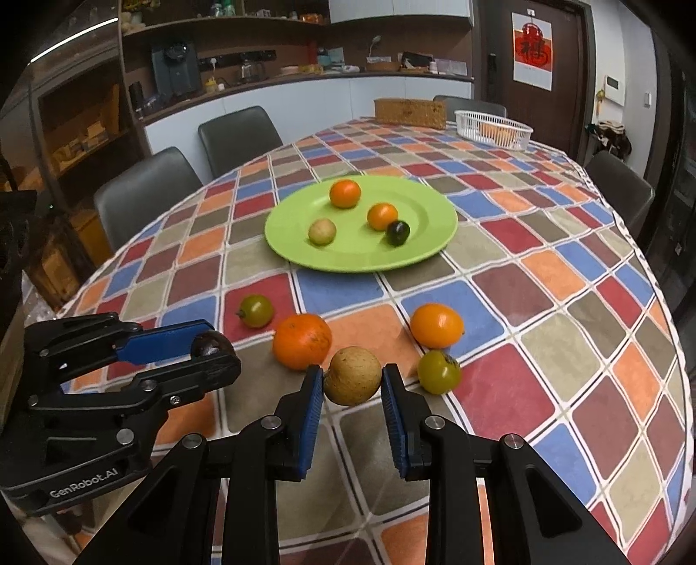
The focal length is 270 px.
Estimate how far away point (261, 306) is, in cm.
20.1
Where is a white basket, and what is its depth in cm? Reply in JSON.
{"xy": [493, 126], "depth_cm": 55.2}
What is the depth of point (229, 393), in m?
0.170
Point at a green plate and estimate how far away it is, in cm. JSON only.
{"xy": [430, 243], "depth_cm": 24.3}
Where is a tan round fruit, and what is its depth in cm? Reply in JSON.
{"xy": [352, 376], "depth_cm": 10.8}
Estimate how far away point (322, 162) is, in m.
0.498
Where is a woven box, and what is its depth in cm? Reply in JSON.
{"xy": [409, 112], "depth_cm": 74.2}
